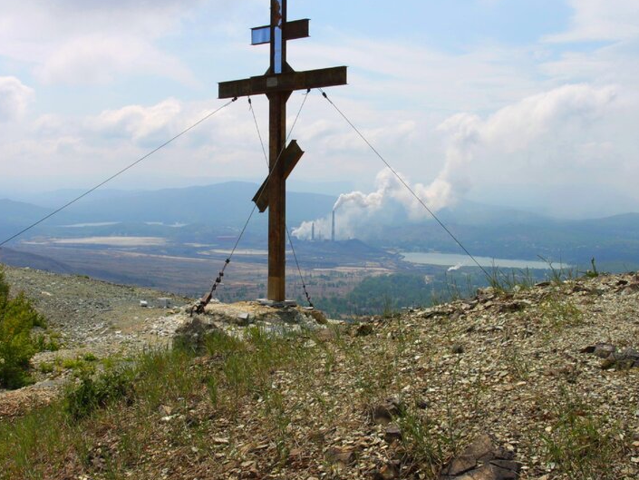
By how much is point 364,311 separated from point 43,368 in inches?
238

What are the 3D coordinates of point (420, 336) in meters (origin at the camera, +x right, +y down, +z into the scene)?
(1.21, 1.18, 8.04)

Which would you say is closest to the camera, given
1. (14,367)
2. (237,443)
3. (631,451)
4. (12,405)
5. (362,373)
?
(631,451)

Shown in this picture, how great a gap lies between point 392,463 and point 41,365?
9152 millimetres

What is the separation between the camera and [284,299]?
13.0 m

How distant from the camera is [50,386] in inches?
386

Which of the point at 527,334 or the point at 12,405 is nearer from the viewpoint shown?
the point at 527,334

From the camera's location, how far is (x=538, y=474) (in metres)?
4.41

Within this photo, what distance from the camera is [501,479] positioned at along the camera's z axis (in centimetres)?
437

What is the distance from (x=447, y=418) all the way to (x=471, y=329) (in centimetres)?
272

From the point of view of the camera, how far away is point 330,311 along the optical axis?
16605mm

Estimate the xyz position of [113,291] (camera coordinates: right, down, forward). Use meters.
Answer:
(-7.02, 1.77, 21.67)

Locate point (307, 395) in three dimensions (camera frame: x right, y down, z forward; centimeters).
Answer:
(-12, 153, 636)

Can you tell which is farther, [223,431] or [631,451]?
[223,431]

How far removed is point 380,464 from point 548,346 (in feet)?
9.30

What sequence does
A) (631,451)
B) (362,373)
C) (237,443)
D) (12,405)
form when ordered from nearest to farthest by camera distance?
(631,451) → (237,443) → (362,373) → (12,405)

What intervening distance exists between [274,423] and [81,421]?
2.46 meters

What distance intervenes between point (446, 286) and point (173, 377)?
4.49m

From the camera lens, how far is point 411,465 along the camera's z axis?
471 centimetres

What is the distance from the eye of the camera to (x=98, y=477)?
543 cm

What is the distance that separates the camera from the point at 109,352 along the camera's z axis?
43.0 ft

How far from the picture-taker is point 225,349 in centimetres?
856

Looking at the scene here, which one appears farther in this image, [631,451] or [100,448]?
[100,448]
